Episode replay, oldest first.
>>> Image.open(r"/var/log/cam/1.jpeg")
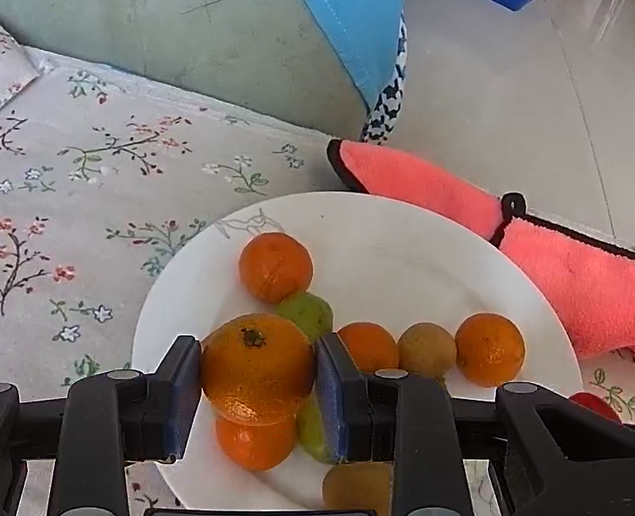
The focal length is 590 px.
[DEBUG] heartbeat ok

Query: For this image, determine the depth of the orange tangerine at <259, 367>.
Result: Approximately 5.6 in.
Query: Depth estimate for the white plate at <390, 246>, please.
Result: Approximately 12.3 in.
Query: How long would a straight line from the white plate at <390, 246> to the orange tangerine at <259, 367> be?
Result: Approximately 7.2 in.
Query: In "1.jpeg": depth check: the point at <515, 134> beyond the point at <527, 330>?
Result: Yes.
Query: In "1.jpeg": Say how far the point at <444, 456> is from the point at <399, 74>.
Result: Approximately 17.4 in.
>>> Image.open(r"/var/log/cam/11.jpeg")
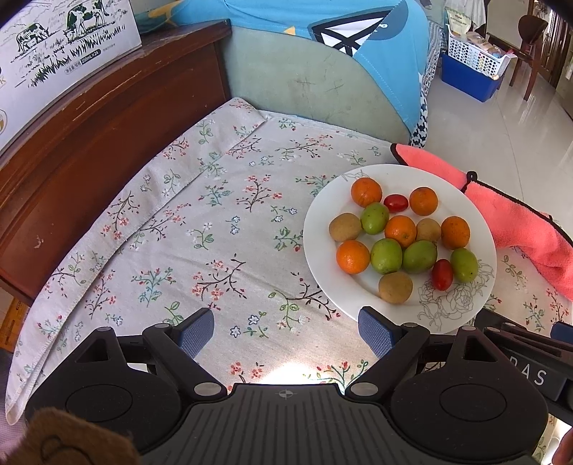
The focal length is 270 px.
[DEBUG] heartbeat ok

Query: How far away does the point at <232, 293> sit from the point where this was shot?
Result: Approximately 9.5 in.
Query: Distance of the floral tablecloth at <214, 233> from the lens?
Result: Approximately 11.0 in.
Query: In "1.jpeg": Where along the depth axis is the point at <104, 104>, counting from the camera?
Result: Approximately 14.2 in.
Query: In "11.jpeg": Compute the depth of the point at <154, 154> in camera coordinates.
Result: Approximately 12.7 in.
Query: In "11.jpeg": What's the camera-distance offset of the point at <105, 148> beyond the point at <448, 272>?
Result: Approximately 1.5 in.
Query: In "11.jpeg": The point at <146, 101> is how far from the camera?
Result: Approximately 10.7 in.
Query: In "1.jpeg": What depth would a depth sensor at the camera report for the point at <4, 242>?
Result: Approximately 10.6 in.
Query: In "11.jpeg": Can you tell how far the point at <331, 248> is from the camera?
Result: Approximately 9.9 in.
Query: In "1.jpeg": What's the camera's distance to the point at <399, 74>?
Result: Approximately 18.9 in.
